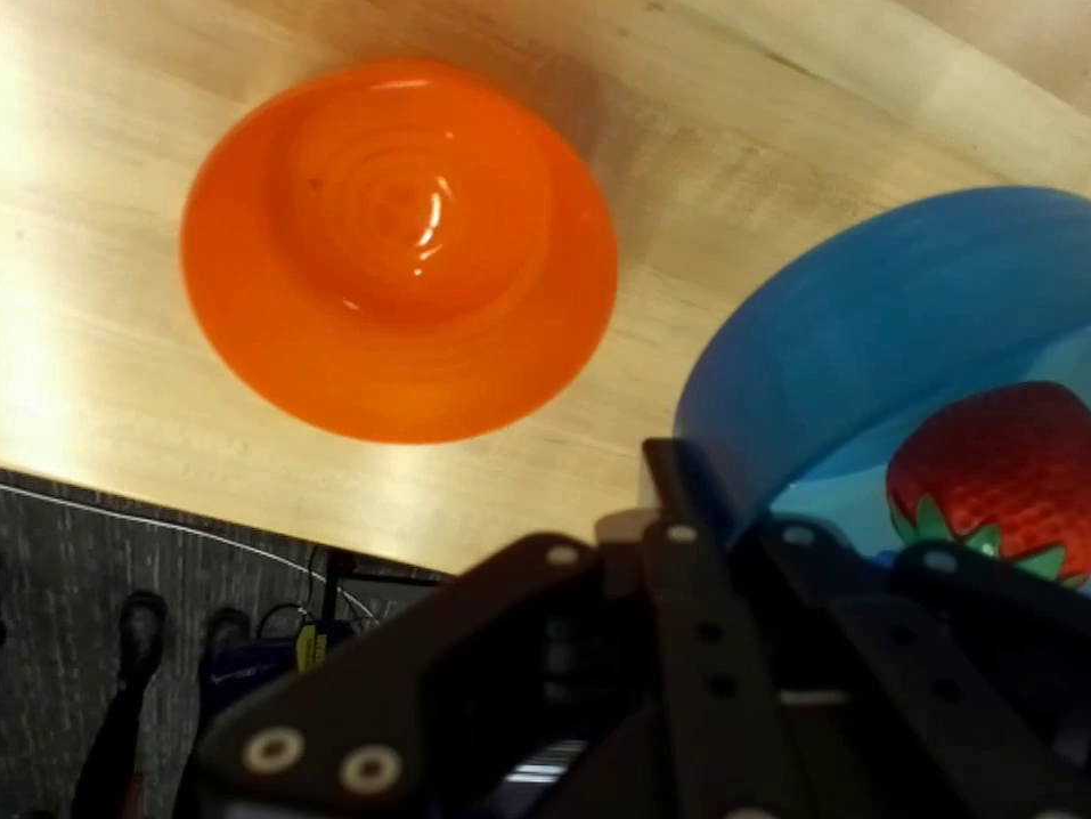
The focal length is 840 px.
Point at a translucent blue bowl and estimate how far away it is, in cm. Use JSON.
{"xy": [897, 316], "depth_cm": 12.6}
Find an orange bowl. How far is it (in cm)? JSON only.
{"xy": [401, 373], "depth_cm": 29.1}
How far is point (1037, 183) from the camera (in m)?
0.284
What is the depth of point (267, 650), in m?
0.784
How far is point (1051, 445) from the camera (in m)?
0.164
